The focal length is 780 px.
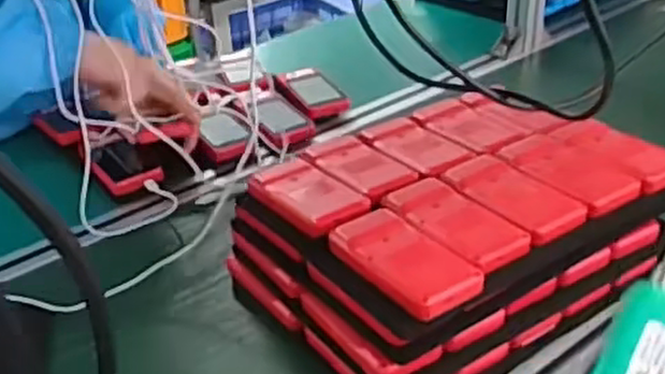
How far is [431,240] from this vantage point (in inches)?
24.42

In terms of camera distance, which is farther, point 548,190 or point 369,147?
point 369,147

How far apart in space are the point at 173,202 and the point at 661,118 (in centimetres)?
64.7

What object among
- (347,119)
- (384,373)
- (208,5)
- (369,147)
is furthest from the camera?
(208,5)

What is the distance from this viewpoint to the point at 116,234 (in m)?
0.820

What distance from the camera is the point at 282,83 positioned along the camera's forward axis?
105.1 centimetres

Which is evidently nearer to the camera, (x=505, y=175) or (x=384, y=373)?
(x=384, y=373)

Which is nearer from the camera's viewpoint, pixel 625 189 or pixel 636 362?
pixel 636 362

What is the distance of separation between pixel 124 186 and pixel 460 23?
32.78 inches

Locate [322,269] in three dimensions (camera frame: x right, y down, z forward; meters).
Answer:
(-0.008, 0.068, 0.645)

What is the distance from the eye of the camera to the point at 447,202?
671 millimetres

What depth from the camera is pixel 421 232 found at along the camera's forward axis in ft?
2.065

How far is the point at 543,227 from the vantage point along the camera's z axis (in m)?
0.634

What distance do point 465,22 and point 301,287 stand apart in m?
0.957

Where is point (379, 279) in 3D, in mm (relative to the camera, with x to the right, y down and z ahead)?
(35, 70, 586)

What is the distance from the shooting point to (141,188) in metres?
0.897

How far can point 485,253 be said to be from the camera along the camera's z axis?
603 millimetres

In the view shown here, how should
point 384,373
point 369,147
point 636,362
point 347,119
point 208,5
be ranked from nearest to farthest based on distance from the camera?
point 636,362 < point 384,373 < point 369,147 < point 347,119 < point 208,5

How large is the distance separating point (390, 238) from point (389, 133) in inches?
7.76

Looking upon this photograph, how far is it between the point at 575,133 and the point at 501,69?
469 millimetres

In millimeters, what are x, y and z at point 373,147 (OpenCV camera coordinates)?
(40, -38, 762)

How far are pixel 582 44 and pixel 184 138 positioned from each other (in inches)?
30.21

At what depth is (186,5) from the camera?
6.796 feet
